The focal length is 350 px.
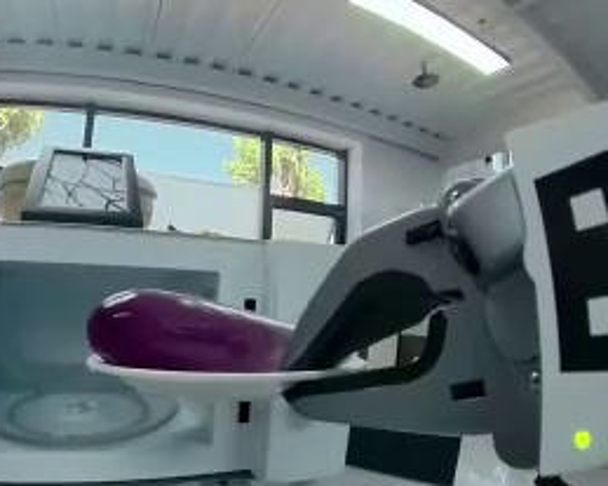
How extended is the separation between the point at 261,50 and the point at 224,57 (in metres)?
0.33

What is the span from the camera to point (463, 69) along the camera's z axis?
9.541 feet

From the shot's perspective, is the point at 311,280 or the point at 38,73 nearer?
the point at 311,280

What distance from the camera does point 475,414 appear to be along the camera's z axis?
0.390ft

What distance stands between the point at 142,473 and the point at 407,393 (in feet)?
0.87

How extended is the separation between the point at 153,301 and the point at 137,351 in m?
0.03

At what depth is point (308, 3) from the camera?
231.8 centimetres

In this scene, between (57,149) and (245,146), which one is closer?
(57,149)

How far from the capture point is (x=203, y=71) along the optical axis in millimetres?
2944

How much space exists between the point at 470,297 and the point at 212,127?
3478mm

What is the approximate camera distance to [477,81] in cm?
304.6

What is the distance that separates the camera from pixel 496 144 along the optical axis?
11.795 feet

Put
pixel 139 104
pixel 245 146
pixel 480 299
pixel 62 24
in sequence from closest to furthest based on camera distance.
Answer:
pixel 480 299 → pixel 62 24 → pixel 139 104 → pixel 245 146

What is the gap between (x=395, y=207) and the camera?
3.87 metres

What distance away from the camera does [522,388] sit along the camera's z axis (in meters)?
0.11

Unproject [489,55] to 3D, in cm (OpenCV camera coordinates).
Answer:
(116.6, -118.1, 210.8)

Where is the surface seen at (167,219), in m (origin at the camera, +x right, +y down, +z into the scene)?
(-1.191, -0.237, 3.008)
